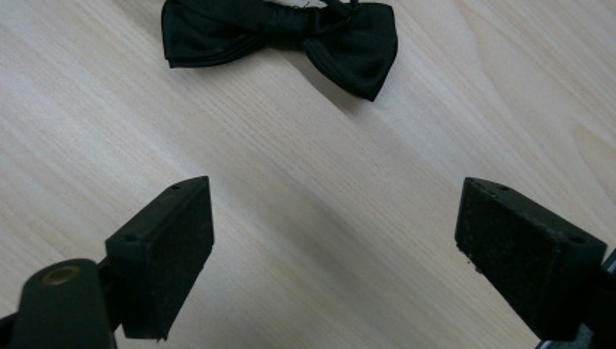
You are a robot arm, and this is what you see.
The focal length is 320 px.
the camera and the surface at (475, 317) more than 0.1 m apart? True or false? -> true
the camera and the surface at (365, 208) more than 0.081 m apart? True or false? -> true
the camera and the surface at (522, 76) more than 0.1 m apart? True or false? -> true
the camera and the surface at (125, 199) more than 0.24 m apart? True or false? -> false
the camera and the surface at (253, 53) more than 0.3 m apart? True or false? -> false
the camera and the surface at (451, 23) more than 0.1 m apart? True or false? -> true
